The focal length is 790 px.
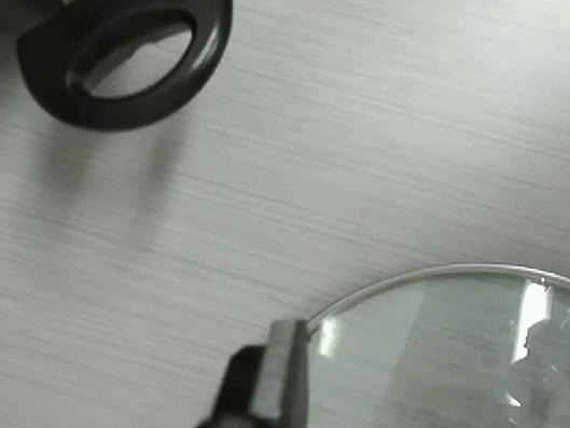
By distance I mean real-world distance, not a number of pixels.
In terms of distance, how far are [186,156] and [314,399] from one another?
5.35 inches

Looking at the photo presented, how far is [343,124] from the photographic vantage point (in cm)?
39.2

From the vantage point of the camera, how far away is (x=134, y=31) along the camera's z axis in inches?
11.96

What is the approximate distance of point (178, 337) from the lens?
1.307 ft

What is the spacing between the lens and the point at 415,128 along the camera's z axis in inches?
15.20

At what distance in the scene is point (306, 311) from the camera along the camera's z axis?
15.31 inches

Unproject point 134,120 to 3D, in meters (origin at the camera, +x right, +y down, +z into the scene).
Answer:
(-0.053, -0.033, 0.292)

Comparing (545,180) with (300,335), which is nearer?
(300,335)

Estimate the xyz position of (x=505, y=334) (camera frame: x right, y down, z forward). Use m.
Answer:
(0.105, 0.058, 0.366)

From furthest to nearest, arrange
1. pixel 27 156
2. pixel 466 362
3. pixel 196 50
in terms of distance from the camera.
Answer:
pixel 27 156 > pixel 466 362 > pixel 196 50

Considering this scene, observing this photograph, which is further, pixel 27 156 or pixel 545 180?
pixel 27 156

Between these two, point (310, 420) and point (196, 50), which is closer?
point (196, 50)

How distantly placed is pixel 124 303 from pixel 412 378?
14.8cm

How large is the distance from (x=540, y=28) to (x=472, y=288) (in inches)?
5.14

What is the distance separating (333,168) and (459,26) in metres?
0.09

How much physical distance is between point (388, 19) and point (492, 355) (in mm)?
172

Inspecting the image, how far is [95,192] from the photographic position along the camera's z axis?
1.350 ft

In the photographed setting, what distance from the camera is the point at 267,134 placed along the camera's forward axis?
0.40m

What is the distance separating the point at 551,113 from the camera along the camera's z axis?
376 millimetres

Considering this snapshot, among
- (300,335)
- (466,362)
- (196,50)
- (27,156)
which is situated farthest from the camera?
(27,156)

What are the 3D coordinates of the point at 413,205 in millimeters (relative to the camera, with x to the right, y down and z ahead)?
(63, -4, 384)

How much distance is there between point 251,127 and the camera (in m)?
0.40

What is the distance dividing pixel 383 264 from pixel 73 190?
160 mm
